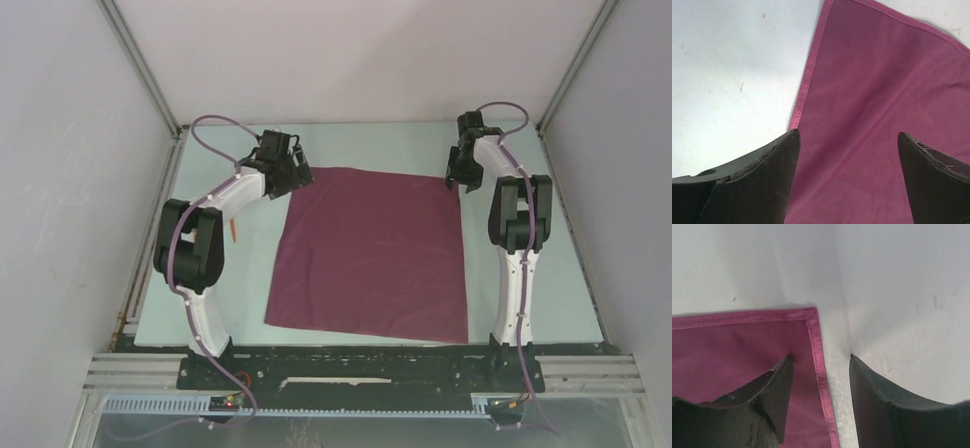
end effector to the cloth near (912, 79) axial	99 mm.
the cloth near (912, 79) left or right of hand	Right.
